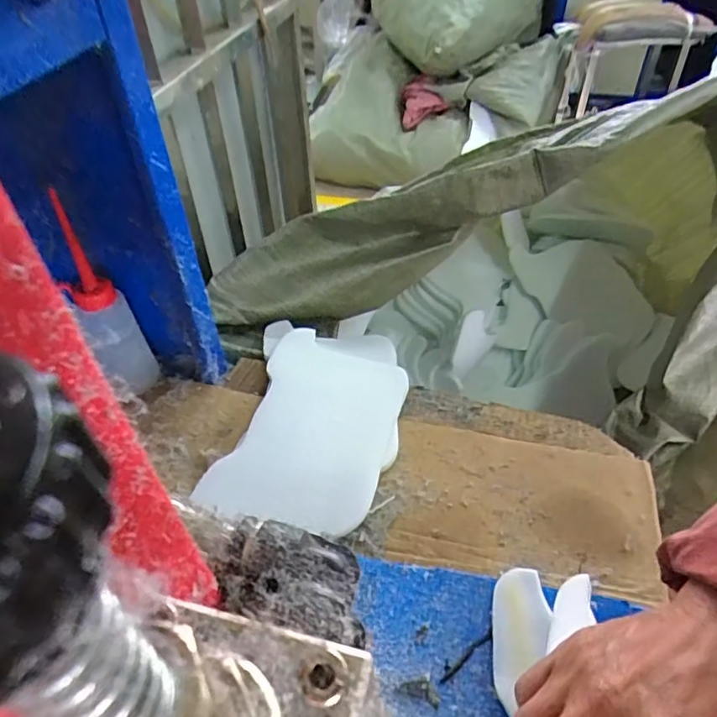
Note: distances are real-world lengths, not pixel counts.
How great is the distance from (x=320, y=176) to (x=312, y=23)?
0.86 meters

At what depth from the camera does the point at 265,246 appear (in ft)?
2.18

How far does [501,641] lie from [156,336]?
395 mm

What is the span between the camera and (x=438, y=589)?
398mm

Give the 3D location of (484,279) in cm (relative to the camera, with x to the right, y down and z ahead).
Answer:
(19.7, -12.3, 91.8)

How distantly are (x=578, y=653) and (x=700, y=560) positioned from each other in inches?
2.97

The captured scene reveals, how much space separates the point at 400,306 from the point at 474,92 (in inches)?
54.99

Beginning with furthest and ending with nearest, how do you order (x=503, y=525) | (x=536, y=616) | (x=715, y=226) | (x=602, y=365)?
(x=602, y=365), (x=715, y=226), (x=503, y=525), (x=536, y=616)

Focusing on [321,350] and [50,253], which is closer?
[50,253]

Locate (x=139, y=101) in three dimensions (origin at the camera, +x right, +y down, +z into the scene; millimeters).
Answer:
(-140, -165, 374)

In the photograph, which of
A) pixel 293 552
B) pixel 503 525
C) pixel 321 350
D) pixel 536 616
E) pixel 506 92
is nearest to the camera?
pixel 293 552

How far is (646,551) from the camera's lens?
0.42 metres

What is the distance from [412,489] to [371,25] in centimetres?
223.3

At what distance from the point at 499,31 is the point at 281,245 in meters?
1.69

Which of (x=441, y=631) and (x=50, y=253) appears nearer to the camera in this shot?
(x=441, y=631)

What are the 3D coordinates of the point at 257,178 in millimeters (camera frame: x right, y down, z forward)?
(-150, -267, 866)

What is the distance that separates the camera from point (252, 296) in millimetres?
664

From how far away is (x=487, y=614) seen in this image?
0.39m

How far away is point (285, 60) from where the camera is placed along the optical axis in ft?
2.91

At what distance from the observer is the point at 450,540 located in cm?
42.9

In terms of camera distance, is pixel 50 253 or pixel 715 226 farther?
pixel 715 226

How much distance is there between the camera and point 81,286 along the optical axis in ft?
1.55

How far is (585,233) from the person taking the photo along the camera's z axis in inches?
38.10
